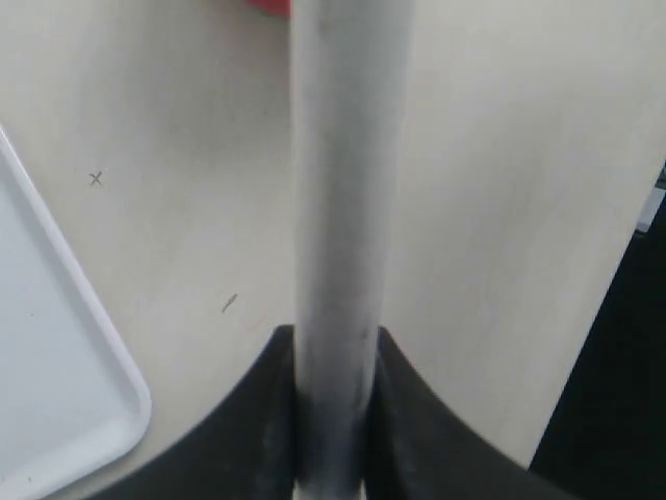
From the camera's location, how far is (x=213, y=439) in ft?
0.235

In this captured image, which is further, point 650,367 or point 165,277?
point 650,367

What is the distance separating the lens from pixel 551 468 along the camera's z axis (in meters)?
0.328

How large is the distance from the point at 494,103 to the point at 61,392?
0.307 m

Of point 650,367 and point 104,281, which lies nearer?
point 104,281

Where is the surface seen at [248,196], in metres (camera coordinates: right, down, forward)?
(-0.049, -0.018, 0.304)

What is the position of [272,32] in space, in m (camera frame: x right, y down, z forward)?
(-0.034, -0.114, 0.301)

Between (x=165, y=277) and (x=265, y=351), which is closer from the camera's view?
(x=265, y=351)

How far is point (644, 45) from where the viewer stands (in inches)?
12.62

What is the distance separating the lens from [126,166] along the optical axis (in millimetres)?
297

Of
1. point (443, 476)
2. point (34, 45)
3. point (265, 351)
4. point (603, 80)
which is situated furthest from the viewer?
point (603, 80)

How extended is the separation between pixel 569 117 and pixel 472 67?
68 millimetres

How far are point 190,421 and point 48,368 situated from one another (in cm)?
8.7

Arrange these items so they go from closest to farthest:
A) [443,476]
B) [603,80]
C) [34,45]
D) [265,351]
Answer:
1. [443,476]
2. [265,351]
3. [34,45]
4. [603,80]

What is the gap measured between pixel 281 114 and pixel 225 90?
3.5 cm

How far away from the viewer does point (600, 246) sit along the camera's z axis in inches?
12.76

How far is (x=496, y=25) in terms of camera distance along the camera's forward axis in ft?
1.025

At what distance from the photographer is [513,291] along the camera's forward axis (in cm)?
32.1

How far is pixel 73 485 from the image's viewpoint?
304mm

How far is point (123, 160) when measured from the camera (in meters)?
0.297

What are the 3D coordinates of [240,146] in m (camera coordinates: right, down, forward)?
(-0.053, -0.048, 0.302)

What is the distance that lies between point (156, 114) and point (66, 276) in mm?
106

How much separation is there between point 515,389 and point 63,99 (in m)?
0.320
